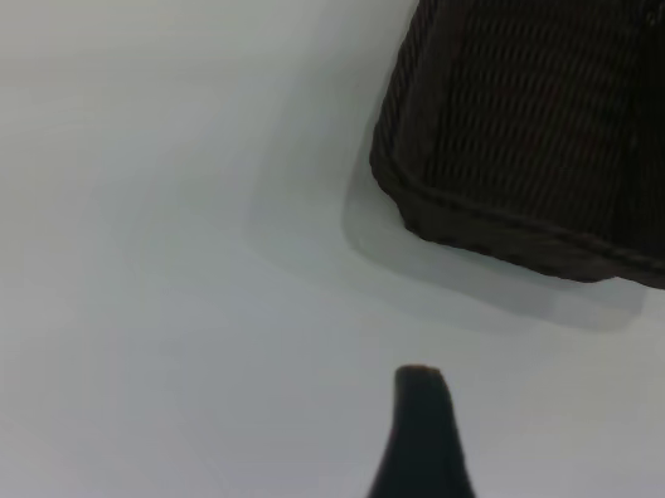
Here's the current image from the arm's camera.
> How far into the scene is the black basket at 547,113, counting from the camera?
Close to 0.539 m.
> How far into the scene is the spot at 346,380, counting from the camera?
Close to 0.479 m.
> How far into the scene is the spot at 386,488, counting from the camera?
Close to 0.091 m.
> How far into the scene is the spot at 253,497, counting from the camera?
Close to 0.453 m.
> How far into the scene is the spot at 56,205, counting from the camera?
Close to 0.510 m.
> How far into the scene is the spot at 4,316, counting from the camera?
Close to 0.483 m.
